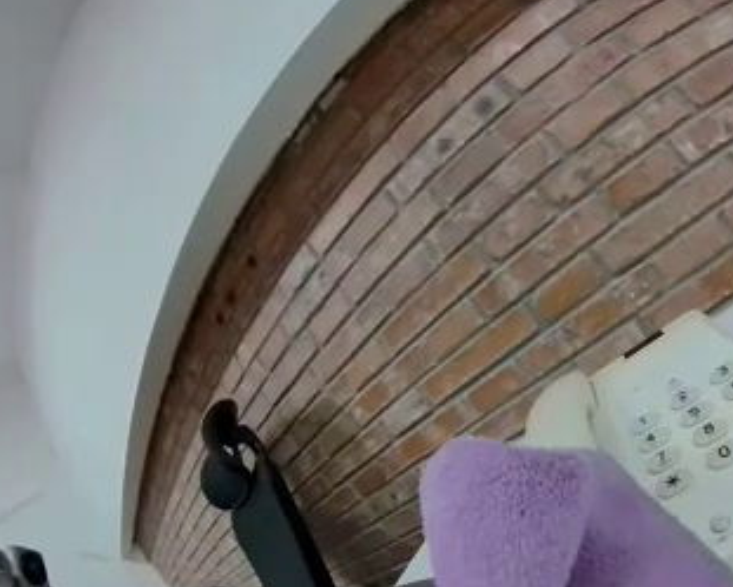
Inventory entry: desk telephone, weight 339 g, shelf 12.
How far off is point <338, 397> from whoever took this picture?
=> 73.3 cm
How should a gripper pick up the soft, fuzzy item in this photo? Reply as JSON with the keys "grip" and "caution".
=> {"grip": "Pinch a fold of the fabric and lift it slowly.", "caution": "Avoid catching the telephone next to it."}
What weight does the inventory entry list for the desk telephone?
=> The listed weight is 339 g.
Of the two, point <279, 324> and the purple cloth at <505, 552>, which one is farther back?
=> Point <279, 324>
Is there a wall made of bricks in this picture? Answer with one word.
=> Yes
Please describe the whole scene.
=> The view is tilted and curved, with a brick wall running across it and a pale, smooth surface on the left. A purple cloth and a light-coloured telephone with a keypad are at the lower right. A dark object with rounded parts at one end stands near the bottom left.
